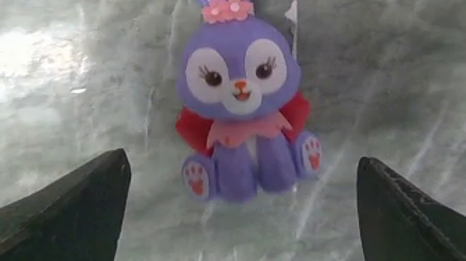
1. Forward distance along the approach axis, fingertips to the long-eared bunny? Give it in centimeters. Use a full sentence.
The gripper's remaining advance to be level with the long-eared bunny is 1.5 cm.
